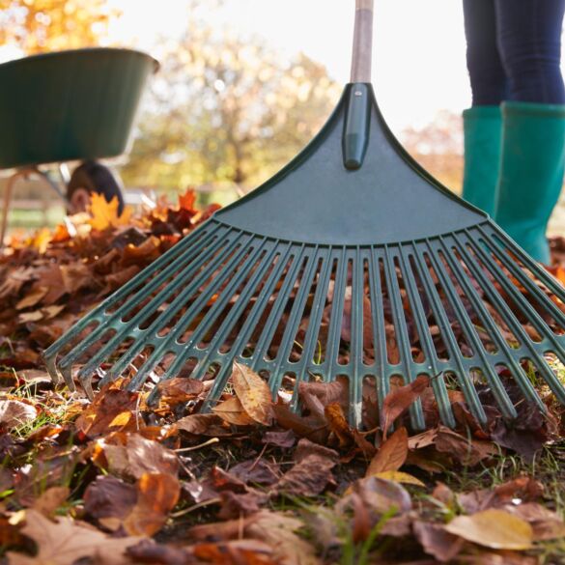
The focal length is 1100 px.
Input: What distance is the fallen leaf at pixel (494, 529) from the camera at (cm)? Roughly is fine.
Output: approximately 103 centimetres
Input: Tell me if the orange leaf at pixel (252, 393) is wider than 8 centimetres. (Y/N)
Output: N
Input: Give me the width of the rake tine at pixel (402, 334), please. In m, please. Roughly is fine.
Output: approximately 0.01 metres
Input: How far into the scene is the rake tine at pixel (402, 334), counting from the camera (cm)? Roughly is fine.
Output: approximately 130 centimetres
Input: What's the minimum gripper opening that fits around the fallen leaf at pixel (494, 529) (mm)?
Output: approximately 36 millimetres
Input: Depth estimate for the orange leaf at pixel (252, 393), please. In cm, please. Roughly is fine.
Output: approximately 126 centimetres
